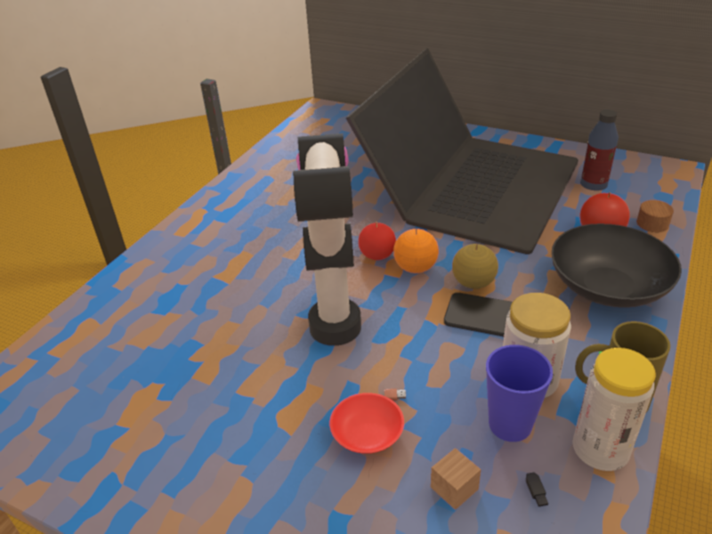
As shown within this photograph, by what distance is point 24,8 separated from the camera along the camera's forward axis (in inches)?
124.44

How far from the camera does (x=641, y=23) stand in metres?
1.27

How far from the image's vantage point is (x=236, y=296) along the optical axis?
3.558ft

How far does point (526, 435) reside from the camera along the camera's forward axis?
0.83 m

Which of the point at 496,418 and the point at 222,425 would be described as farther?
the point at 222,425

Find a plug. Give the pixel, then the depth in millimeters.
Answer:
[537,489], 773 millimeters

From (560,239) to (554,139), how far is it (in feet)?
1.48

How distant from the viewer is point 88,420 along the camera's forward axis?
0.90 m

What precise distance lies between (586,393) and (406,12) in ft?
3.34

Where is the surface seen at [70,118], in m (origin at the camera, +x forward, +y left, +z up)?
(2.230, 0.963, 0.500)

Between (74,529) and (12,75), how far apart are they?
3.17m

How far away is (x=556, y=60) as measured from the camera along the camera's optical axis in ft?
4.55

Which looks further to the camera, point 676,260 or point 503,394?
point 676,260

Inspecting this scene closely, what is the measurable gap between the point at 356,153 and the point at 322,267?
0.60 meters

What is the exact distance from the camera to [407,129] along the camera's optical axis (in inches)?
50.01

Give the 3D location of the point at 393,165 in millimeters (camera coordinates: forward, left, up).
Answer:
(1217, -70, 188)

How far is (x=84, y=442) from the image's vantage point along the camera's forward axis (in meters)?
0.87

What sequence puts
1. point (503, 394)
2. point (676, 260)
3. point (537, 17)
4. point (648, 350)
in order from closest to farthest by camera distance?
point (503, 394) < point (648, 350) < point (676, 260) < point (537, 17)
